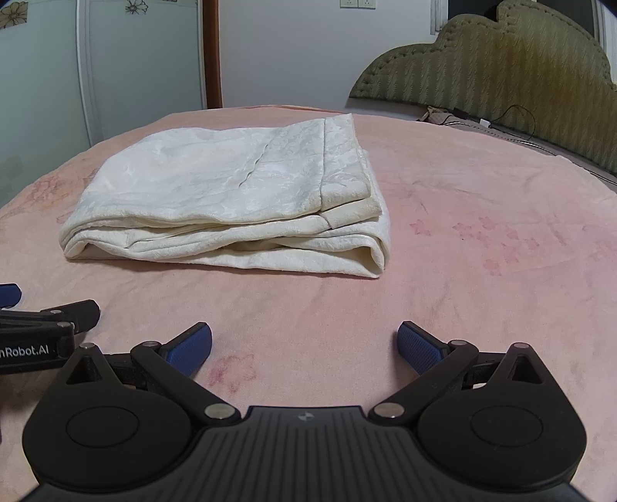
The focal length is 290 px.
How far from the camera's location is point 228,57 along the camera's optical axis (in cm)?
125.6

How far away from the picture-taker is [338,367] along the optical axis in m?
0.127

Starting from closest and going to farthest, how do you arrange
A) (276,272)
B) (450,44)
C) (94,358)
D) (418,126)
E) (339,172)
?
1. (94,358)
2. (276,272)
3. (339,172)
4. (418,126)
5. (450,44)

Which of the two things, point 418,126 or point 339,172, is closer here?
point 339,172

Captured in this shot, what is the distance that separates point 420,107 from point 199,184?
132.9 cm

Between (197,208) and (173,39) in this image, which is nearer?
(197,208)

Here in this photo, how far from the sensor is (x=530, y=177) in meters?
0.357

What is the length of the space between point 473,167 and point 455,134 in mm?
211

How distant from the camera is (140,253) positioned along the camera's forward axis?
0.543ft

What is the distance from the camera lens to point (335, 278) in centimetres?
17.3

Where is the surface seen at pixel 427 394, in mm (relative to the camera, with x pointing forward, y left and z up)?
(63, -30, -33)

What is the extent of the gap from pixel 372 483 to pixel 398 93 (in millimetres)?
1436

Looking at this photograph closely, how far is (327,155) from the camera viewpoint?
0.789ft

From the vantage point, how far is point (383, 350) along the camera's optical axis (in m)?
0.134

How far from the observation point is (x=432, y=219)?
0.235m

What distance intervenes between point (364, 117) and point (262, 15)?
3.732ft

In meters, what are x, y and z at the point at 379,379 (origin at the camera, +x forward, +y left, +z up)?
(0.122, -0.033, -0.054)

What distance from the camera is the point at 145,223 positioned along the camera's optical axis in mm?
167

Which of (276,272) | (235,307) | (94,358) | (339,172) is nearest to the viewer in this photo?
(94,358)

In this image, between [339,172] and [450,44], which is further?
[450,44]

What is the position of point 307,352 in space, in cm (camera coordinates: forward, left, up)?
(13.4, 0.0, -4.3)

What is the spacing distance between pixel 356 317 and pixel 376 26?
4.748ft

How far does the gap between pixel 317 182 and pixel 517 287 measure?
0.531ft
